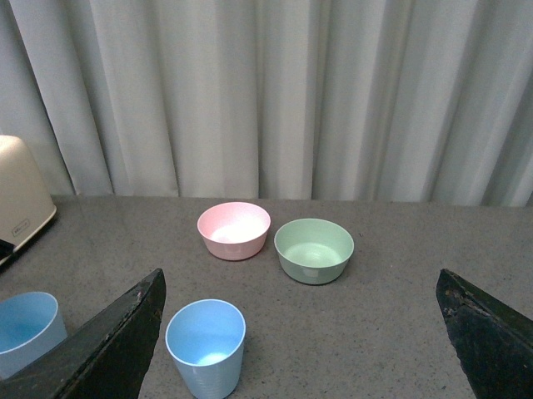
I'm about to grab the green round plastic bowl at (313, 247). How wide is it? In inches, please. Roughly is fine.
5 in
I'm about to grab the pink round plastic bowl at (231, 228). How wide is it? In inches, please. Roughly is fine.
4 in
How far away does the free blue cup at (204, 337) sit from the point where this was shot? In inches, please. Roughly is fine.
15 in
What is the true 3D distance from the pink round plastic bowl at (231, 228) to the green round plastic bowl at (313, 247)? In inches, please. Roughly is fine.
6 in
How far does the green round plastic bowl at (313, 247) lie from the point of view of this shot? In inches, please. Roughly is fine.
22 in
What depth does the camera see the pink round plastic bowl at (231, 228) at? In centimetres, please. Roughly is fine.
60 cm
